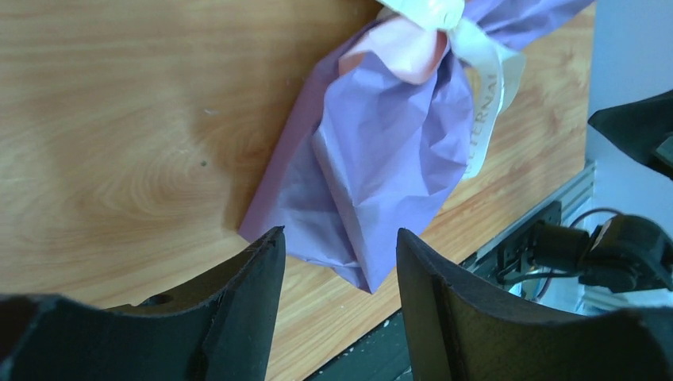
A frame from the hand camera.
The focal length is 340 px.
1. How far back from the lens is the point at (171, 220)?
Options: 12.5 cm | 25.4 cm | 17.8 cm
17.8 cm
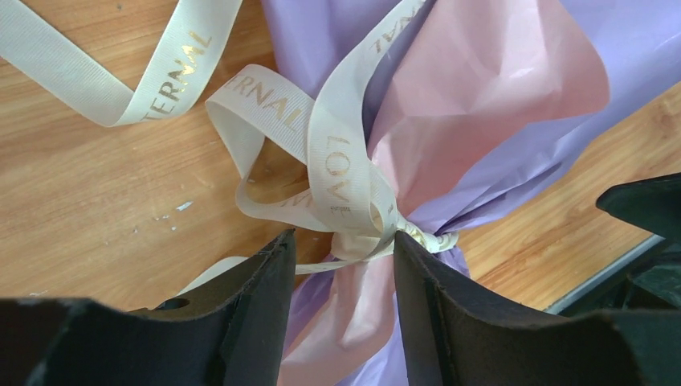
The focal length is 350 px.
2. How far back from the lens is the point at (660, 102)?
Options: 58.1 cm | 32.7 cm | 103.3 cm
32.7 cm
